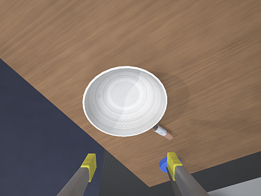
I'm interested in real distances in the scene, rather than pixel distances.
Q1. Can you measure the spot at column 234, row 91 to the spot at column 3, row 101?
A1. About 842 mm, straight-line.

Q2. In terms of distance from the camera, does the battery @ column 162, row 132 exceed the bowl @ column 124, row 101? Reply YES or NO.
A2. YES.

Q3. Which is closer to where the photo was taken from, the spot at column 234, row 91 or the spot at column 104, row 126?
A3. Should be the spot at column 104, row 126.

Q4. how far is it the battery @ column 162, row 132 to the spot at column 89, row 2
A4. Somewhere around 336 mm.

Q5. Are the camera and the spot at column 124, row 79 less than 410 mm apart? Reply YES or NO.
A5. YES.

Q6. is the spot at column 89, row 2 behind the spot at column 52, row 91 depth-wise
Reply YES or NO.
A6. NO.

